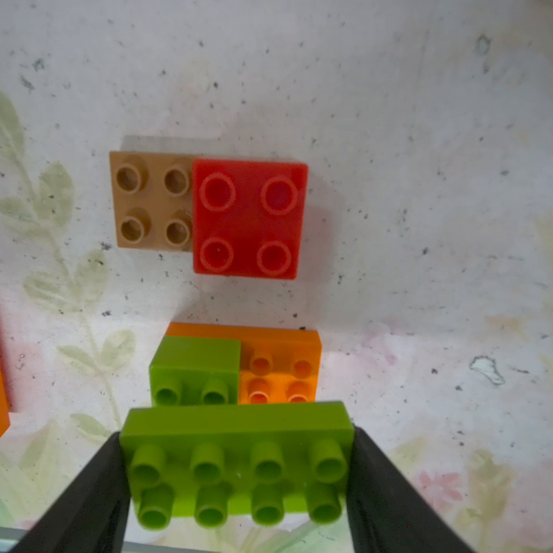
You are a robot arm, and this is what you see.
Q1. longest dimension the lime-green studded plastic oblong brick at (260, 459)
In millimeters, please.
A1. 57 mm

